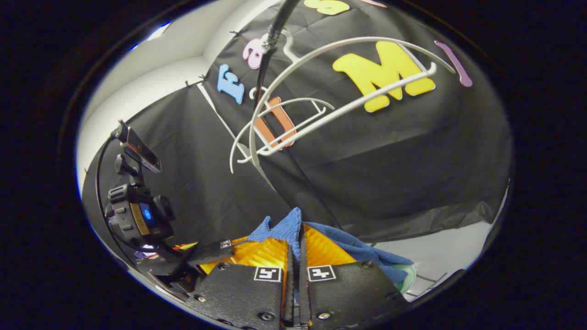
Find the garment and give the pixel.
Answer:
(357, 249)

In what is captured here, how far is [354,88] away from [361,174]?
453 millimetres

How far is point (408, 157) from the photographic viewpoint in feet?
1.642

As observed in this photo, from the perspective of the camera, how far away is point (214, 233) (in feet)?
2.884

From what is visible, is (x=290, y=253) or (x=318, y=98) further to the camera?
(x=318, y=98)

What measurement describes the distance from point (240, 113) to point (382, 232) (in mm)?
1360

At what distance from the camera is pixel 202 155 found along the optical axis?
88.6 centimetres

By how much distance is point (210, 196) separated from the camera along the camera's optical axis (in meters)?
0.942

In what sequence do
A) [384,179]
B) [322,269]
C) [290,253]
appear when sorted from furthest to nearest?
[384,179] → [290,253] → [322,269]

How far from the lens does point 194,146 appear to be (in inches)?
34.25

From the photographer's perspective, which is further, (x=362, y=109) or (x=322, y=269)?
(x=362, y=109)

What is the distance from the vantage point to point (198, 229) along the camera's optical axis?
82.5 cm

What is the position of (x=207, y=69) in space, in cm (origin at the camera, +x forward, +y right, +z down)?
(75.9, -69.7, -90.3)

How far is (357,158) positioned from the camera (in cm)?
63.7

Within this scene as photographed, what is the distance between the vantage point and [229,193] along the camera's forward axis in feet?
3.036

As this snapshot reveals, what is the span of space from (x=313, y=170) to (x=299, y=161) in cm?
10.1

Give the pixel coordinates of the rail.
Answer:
[275,32]

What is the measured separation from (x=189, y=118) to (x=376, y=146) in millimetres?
1202

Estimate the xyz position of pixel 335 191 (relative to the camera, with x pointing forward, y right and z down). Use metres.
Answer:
(0.807, 0.235, 0.152)
